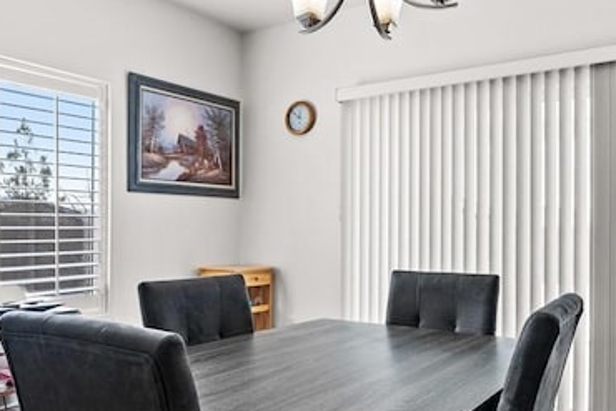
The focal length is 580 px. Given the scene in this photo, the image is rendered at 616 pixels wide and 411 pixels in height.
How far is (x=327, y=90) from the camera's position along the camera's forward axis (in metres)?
4.33

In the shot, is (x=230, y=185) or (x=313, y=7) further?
(x=230, y=185)

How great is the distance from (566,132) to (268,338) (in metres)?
2.20

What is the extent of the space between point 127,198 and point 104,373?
3.03 meters

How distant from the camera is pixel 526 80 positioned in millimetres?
3459

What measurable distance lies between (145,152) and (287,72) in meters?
1.28

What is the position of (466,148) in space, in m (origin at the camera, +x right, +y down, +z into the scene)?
(1.00, -0.35, 3.67)

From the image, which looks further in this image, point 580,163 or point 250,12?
point 250,12

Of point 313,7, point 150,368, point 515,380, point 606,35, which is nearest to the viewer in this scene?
point 150,368

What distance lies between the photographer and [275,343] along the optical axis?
2043 mm

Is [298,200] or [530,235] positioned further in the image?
[298,200]

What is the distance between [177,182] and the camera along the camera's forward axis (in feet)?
13.7

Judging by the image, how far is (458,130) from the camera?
3.70 metres

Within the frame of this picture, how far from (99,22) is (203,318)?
2290mm

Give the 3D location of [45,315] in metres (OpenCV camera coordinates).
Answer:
(-0.48, 0.20, 1.06)

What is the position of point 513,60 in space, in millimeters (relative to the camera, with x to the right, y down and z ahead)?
(1218, -854, 3496)

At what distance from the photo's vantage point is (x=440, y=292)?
250 centimetres

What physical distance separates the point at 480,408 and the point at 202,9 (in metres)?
3.68

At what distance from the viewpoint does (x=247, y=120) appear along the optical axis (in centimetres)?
475

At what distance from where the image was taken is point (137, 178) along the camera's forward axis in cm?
390

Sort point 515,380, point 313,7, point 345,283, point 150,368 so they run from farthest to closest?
point 345,283, point 313,7, point 515,380, point 150,368

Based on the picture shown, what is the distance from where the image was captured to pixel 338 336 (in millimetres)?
2177

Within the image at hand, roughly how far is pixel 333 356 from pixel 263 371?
287mm
